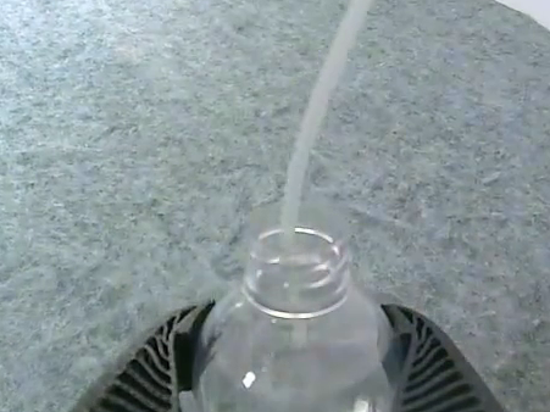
Question: How much distance separates the camera from the spot at pixel column 279, row 74? Give it in inches. Return JSON.
Answer: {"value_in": 16}

Question: How much distance separates the camera from the thin white dip tube located at column 333, row 73? Give it in inches. Return JSON.
Answer: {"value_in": 16}

Question: How much distance separates the camera from the spot at pixel column 85, row 290? Give it in inches. Return JSON.
Answer: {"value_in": 11}

Question: How much distance separates the camera from the spot at pixel column 139, row 74? Give it in inches. Return JSON.
Answer: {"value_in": 16}

Question: How much distance separates the camera from the spot at pixel column 415, row 276? Give it in inches. Return JSON.
Answer: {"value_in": 11}

Question: How much distance separates the camera from the spot at pixel column 444, row 355? Give it in inches. Return JSON.
Answer: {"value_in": 4}

